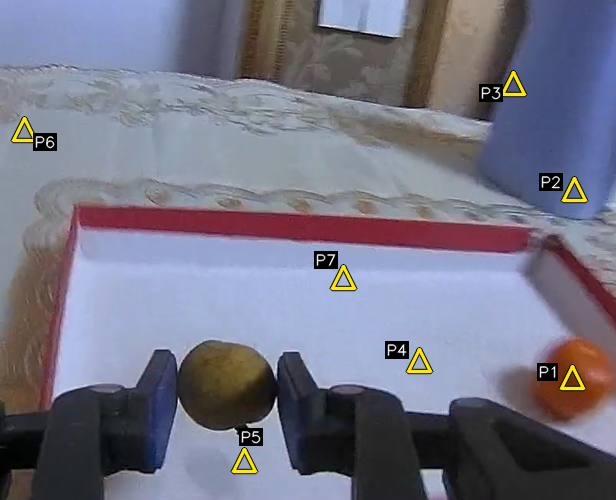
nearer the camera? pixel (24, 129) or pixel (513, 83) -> Pixel (24, 129)
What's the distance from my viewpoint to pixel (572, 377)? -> 26.4 centimetres
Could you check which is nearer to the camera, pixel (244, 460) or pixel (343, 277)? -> Pixel (244, 460)
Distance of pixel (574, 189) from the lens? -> 52.1 centimetres
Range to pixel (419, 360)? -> 29.4 centimetres
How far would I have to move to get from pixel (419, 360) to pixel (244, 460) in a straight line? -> 11.7 centimetres
